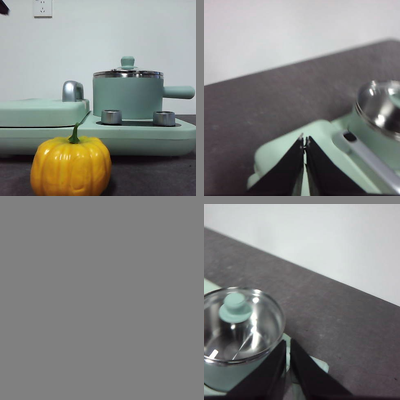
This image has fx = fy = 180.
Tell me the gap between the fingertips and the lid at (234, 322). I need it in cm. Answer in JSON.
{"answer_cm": 17.2}
